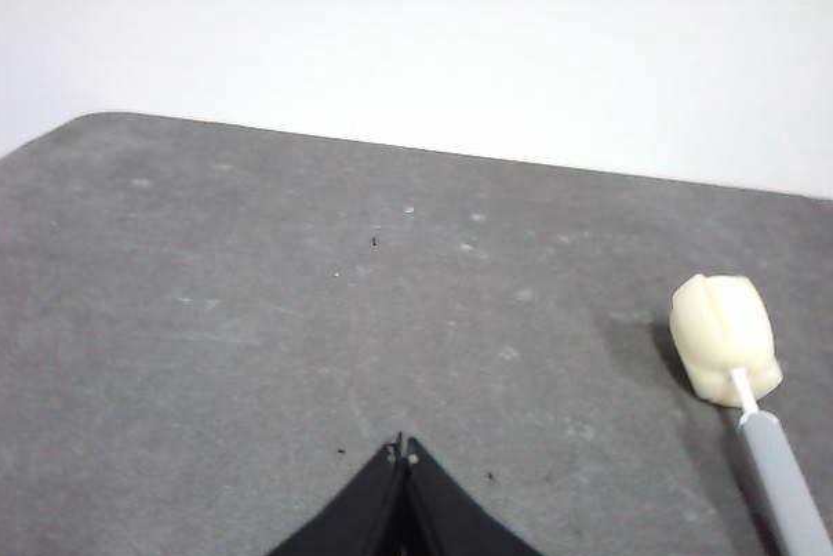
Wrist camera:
> Compute the distance from the fingertips to the cup brush at 750,400. Report lengths in inches. Roughly is fine. Format: JSON
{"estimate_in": 11}
